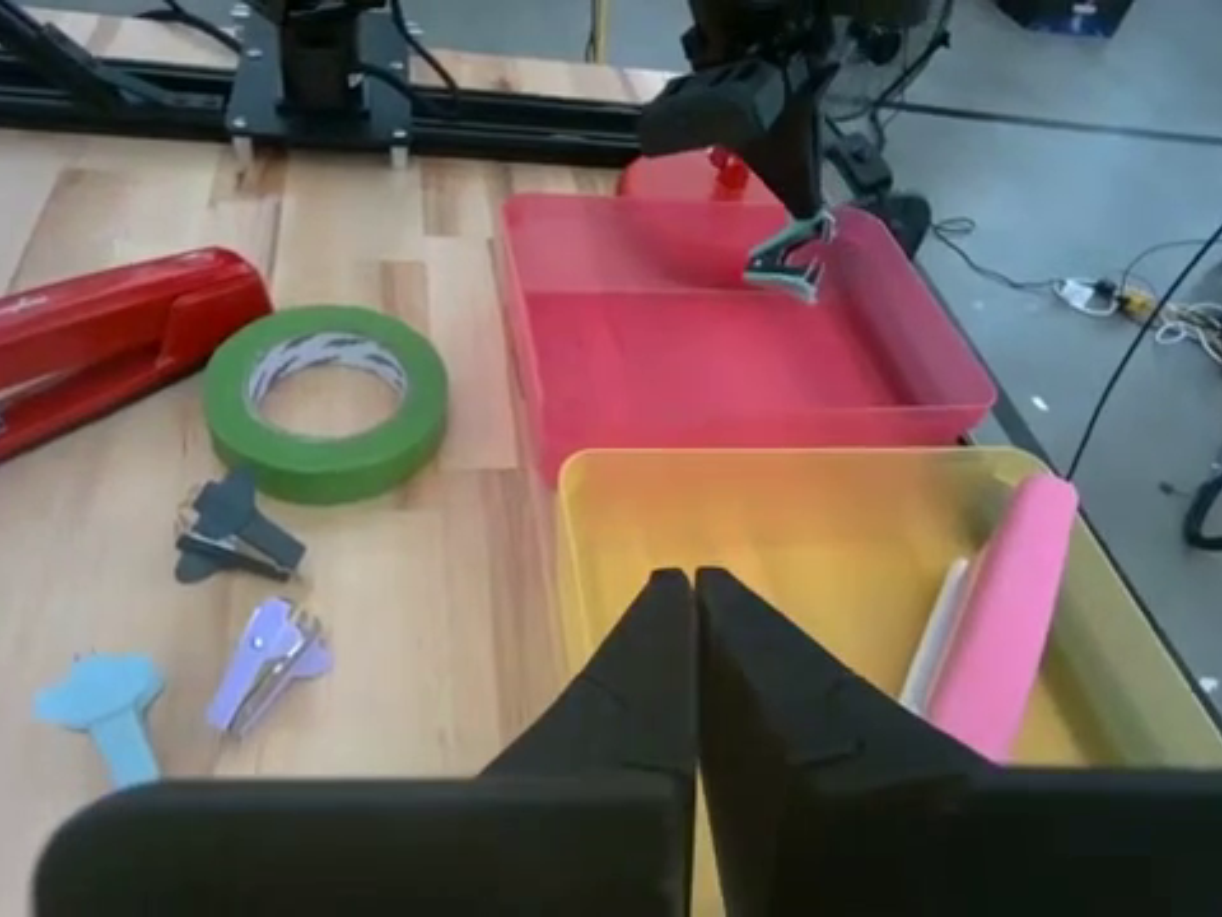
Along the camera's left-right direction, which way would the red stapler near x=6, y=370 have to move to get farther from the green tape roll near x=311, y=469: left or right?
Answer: left
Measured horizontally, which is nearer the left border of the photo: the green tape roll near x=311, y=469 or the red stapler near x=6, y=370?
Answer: the red stapler
